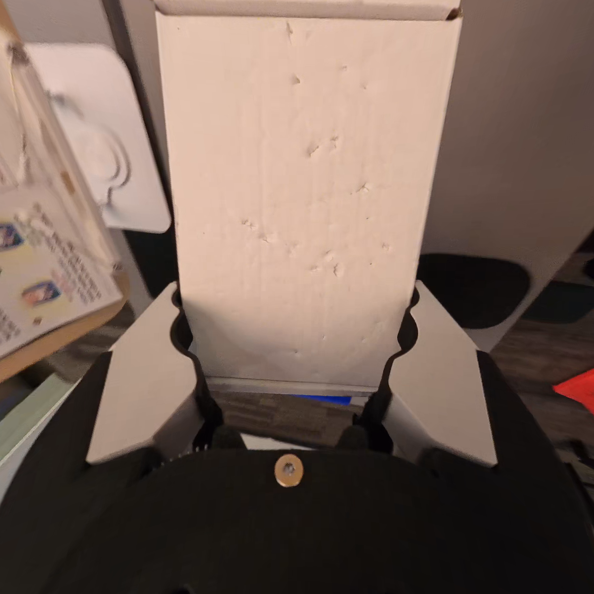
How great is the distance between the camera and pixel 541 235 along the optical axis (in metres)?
0.33

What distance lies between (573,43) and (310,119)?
325 millimetres

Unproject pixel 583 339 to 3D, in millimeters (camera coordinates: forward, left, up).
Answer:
(1260, -1451, -215)

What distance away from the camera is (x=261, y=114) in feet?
0.30

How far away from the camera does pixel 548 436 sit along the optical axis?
178.5 centimetres

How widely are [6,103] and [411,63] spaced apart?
1.010 ft

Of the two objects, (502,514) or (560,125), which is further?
(560,125)

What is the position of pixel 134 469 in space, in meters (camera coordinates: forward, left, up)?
(0.054, 0.035, -0.037)

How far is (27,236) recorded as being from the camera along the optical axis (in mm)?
242

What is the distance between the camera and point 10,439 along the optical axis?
7.622 feet

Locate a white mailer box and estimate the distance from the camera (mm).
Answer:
[299,192], 99 mm

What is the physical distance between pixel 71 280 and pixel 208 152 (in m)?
0.29

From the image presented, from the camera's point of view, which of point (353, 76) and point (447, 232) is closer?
point (353, 76)

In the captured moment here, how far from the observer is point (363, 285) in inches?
4.29

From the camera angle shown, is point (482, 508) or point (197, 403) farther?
point (197, 403)

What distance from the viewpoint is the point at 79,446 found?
0.190 feet

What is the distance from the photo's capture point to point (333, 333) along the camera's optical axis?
0.12 metres

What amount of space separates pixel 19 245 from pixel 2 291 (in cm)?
4.7
